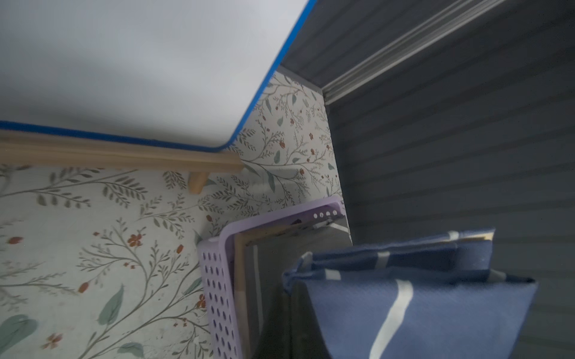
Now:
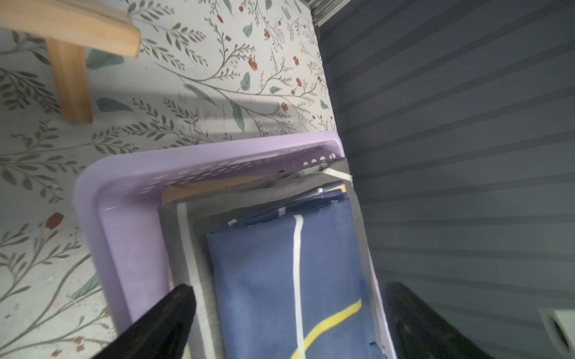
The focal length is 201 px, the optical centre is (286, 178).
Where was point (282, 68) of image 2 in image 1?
[301, 143]
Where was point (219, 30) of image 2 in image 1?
[263, 126]
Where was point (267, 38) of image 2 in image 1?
[292, 124]
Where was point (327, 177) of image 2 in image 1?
[332, 229]
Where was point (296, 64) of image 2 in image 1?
[311, 138]
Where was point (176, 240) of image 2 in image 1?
[250, 265]
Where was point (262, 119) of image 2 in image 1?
[286, 182]
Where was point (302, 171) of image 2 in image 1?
[315, 225]
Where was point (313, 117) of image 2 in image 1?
[322, 177]
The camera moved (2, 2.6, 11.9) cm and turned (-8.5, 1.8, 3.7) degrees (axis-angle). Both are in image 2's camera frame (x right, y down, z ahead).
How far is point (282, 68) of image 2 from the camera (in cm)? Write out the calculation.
In image 1: (301, 143)
Lens distortion: small, but non-square pixels can throw off triangulation
Depth ≈ 33.7 cm
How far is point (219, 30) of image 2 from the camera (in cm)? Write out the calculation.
In image 1: (263, 126)
Lens distortion: small, but non-square pixels can throw off triangulation
Depth ≈ 25.5 cm
